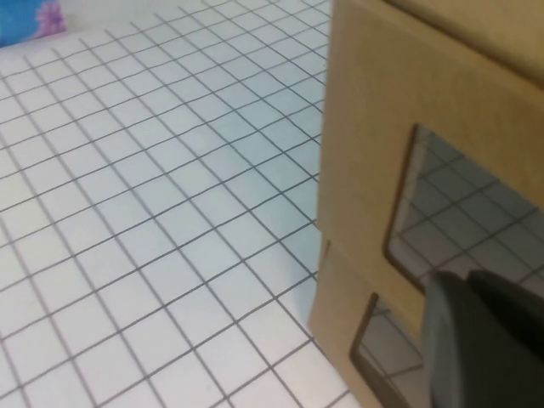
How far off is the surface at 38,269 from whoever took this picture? 47.3 centimeters
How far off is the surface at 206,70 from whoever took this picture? 71.4 centimeters
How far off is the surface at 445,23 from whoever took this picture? 17.0 centimeters
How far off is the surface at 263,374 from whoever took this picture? 39.8 centimeters
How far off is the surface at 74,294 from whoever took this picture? 45.3 centimeters
